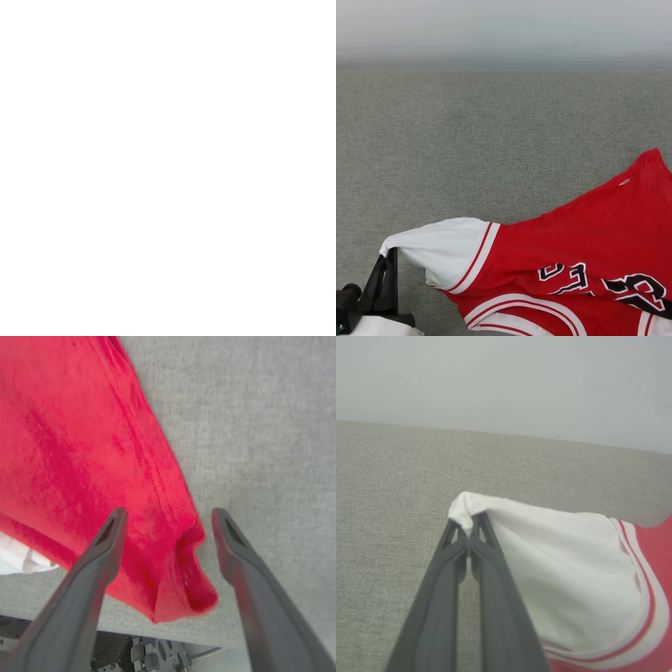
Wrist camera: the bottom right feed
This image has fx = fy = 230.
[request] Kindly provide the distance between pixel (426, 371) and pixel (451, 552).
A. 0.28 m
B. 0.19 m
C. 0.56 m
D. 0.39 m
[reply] C.
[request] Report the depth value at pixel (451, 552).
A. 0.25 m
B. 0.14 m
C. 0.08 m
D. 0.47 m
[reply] C.
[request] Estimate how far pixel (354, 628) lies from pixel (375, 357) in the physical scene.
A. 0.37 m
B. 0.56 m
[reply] B.
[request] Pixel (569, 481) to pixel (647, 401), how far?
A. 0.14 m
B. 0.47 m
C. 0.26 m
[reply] B.
